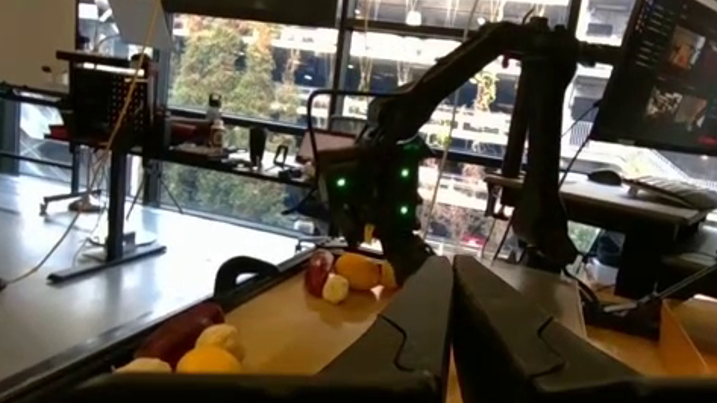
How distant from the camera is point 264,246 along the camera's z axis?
3.567m

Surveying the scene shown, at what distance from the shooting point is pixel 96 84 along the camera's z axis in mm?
2346

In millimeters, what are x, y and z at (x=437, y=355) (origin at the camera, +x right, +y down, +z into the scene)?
(10, 20, 63)

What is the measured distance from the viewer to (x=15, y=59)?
3639 mm

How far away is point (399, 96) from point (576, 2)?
284.5cm

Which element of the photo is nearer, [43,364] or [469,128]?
[43,364]

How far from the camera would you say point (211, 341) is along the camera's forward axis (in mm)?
467

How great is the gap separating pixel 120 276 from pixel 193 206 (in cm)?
115.0

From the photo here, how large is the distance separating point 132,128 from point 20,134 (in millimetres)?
2368

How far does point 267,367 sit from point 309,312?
0.448ft

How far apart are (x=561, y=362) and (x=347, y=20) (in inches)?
136.93

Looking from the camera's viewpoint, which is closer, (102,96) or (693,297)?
(693,297)

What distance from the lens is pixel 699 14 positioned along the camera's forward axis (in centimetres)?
96.0

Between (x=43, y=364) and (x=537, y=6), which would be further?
(x=537, y=6)

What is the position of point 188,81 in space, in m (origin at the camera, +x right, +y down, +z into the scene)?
(-1.231, -0.883, 3.707)

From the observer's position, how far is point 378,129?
62.3cm

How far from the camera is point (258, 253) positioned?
342.1 cm

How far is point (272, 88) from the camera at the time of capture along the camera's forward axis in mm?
3527

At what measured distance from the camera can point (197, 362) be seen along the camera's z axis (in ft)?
1.376

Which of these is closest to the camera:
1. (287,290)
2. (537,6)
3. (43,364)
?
(287,290)

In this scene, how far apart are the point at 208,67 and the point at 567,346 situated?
12.711 ft

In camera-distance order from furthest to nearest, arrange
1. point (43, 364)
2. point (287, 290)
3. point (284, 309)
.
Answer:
point (43, 364) → point (287, 290) → point (284, 309)

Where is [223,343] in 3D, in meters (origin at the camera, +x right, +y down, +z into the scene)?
(-0.123, 0.131, 0.469)
